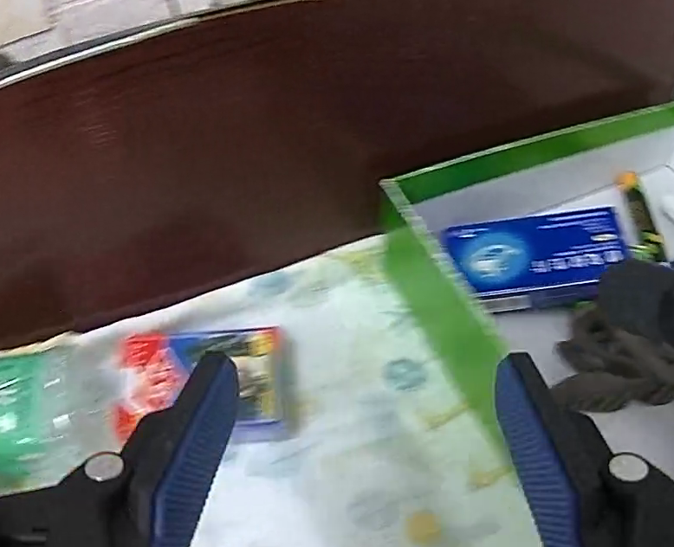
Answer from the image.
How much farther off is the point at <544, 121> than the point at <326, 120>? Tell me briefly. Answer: 2.6 inches more distance.
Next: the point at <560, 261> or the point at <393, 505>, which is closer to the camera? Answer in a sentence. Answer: It's the point at <393, 505>.
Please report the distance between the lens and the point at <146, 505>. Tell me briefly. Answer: Around 2.8 inches.
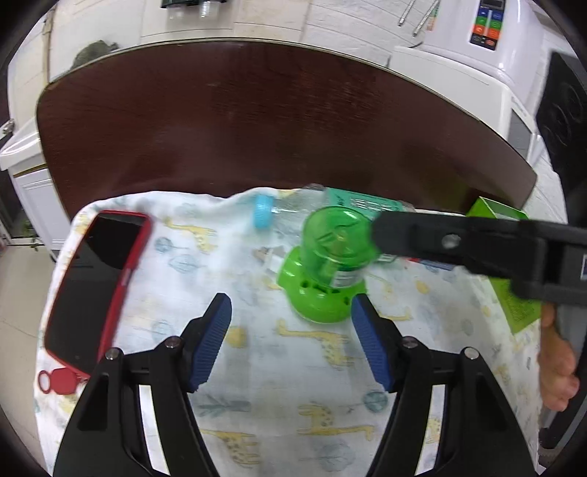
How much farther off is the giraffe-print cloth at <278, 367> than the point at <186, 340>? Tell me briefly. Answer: 2.6 inches more distance.
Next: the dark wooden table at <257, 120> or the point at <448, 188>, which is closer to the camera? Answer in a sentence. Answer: It's the dark wooden table at <257, 120>.
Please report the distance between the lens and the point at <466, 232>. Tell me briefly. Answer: Around 2.4 inches.
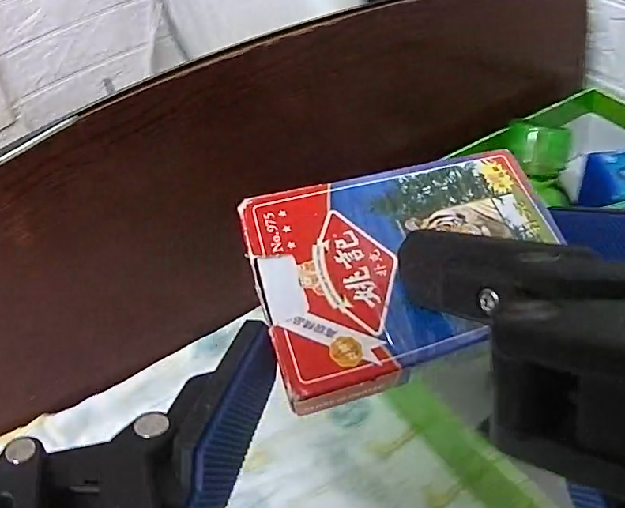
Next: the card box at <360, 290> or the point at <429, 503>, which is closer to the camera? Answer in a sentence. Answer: It's the card box at <360, 290>.
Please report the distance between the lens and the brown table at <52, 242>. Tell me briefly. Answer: Around 8.1 inches.
